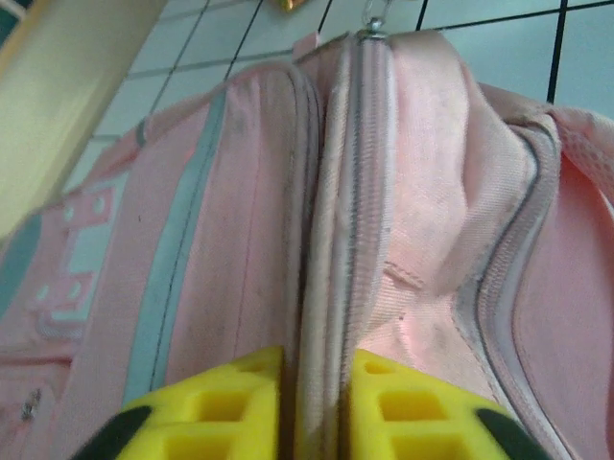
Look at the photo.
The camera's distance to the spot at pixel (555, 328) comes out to 0.181 m.
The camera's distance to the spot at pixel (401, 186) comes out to 0.104 m.
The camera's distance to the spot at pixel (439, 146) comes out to 0.114 m.
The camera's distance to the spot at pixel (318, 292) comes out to 0.077 m.
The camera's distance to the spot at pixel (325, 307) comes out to 0.076 m.
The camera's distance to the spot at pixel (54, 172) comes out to 0.483 m.
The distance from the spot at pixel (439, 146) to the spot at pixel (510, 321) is 0.105 m.
